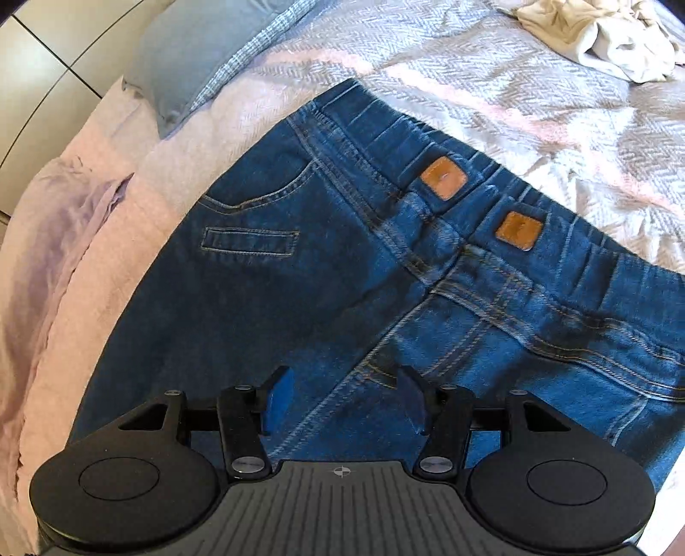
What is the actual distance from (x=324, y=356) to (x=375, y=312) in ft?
0.121

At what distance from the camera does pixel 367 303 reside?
0.572 feet

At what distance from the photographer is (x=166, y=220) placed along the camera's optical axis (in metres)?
0.292

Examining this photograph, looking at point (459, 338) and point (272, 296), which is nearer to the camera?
point (459, 338)

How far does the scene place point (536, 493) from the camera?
0.042m

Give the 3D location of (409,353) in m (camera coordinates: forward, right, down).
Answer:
(0.159, 0.036, 0.028)

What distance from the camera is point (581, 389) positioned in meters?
0.125

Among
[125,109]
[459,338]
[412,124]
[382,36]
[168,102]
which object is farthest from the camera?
[125,109]

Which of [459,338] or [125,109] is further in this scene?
[125,109]

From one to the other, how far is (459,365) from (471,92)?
0.748 ft

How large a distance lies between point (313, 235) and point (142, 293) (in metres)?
0.176

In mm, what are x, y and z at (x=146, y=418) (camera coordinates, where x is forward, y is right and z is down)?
(72, -53, 33)

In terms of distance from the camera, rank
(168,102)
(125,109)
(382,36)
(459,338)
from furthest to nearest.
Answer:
(125,109) > (168,102) > (382,36) > (459,338)

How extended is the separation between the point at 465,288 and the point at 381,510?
13.6cm

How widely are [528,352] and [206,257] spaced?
0.229 m

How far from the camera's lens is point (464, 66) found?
22.5cm

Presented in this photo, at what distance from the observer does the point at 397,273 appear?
0.174m

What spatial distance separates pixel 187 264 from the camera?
0.237m

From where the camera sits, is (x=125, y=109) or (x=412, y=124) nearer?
(x=412, y=124)

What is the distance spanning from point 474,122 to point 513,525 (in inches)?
9.95

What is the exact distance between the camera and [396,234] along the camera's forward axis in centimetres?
18.0

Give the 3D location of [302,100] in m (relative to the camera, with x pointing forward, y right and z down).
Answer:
(0.274, -0.037, -0.201)

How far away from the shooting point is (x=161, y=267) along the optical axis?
25.1 centimetres
